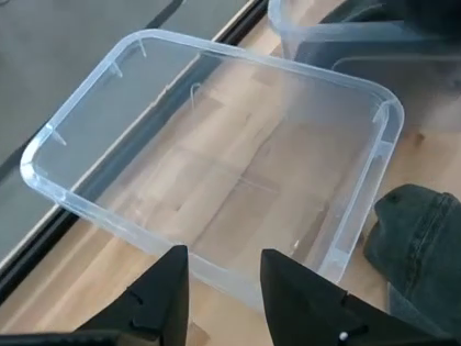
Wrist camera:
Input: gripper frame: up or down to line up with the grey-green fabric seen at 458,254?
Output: down
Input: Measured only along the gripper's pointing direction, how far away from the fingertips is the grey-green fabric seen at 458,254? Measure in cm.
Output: 14.1 centimeters
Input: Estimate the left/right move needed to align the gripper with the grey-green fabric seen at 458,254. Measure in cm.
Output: right: 18.8 centimeters
